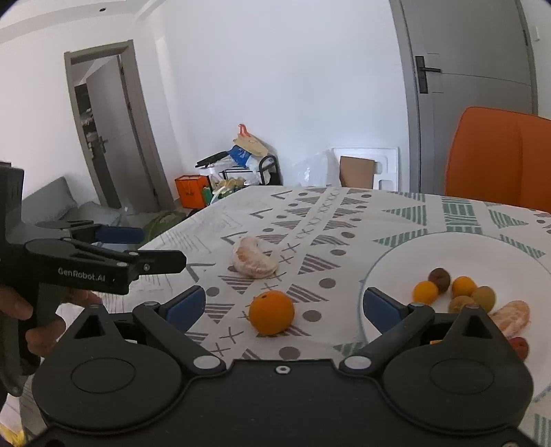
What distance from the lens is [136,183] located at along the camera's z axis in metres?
2.622

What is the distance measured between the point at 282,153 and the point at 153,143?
1.468 meters

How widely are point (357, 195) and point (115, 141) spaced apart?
9.808 feet

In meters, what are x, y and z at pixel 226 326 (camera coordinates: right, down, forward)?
(-0.057, 0.099, 0.241)

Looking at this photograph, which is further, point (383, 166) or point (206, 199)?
point (206, 199)

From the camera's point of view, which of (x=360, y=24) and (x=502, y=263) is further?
(x=360, y=24)

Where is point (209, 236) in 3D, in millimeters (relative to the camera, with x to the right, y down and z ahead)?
(-122, 13, 416)

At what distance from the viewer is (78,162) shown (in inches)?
67.08

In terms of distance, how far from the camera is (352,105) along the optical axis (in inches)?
57.28

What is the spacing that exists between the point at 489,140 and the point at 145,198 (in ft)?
10.192

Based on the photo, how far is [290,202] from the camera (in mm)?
477

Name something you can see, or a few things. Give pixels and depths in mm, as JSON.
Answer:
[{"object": "whole orange", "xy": [271, 312], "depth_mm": 215}, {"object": "small fruits", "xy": [454, 291], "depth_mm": 195}, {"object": "white plate", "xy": [395, 254], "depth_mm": 233}, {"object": "desk", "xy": [344, 220], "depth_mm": 377}]

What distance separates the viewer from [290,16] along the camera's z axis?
130.1 centimetres

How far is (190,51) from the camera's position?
5.914 feet

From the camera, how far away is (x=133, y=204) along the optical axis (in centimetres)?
278.3

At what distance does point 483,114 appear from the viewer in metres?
0.456

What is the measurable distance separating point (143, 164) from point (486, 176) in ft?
9.559

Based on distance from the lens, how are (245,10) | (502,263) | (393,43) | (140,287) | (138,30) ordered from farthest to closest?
(138,30) > (245,10) > (393,43) > (140,287) > (502,263)
